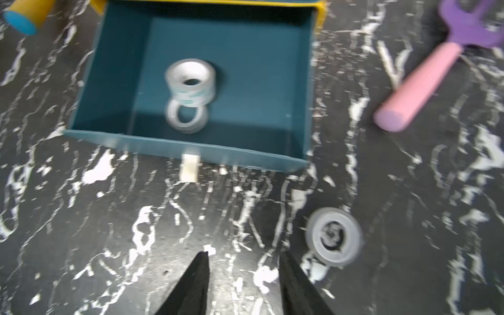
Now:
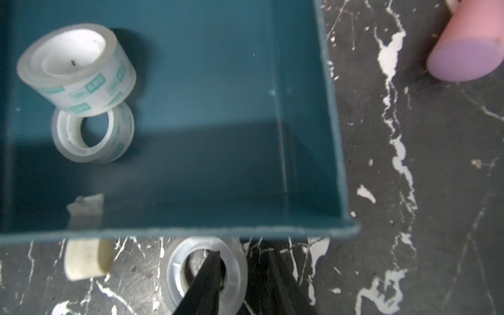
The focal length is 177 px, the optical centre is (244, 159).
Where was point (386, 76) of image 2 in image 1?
[351, 119]
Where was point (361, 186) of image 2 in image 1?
[327, 176]
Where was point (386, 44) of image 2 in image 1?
[356, 102]
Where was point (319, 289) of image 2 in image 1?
[295, 226]
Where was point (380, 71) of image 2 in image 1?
[348, 116]
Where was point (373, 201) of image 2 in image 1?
[333, 186]
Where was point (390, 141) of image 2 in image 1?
[346, 155]
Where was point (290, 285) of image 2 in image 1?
on the gripper
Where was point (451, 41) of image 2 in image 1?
[383, 109]
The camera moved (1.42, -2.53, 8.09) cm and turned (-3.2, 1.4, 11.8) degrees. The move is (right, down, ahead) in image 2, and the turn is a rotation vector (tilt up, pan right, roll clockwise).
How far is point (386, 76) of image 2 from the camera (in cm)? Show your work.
Match in image 1: (351, 119)
Lens distortion: small, but non-square pixels can throw off triangulation
Estimated depth ≈ 10.4 cm
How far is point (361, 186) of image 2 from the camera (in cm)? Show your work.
Match in image 1: (327, 176)
Lens distortion: small
With the camera's turn undone = (327, 176) rotated by (3.2, -1.4, -11.8) degrees = (322, 149)
Disparity in x = 322 − 361 = -39 px
Pixels from centre = 322 − 244 = 78 px
Depth = (focal length × move right − pixels from centre × move ahead) / disparity = (177 × 1.42 − 78 × 8.09) / (-39) = (251.34 − 631.02) / (-39) = -379.68 / (-39) = 9.7 cm
